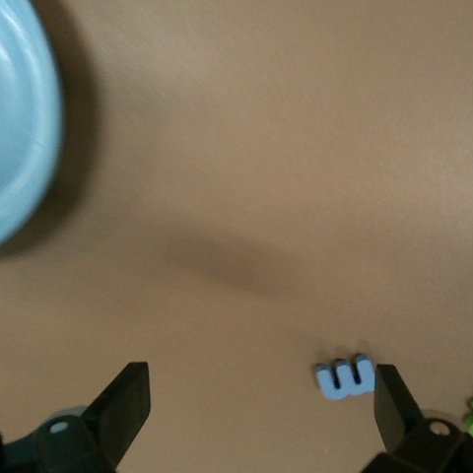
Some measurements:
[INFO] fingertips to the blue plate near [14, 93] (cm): 21.7
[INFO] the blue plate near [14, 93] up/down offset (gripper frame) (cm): 14.3 up
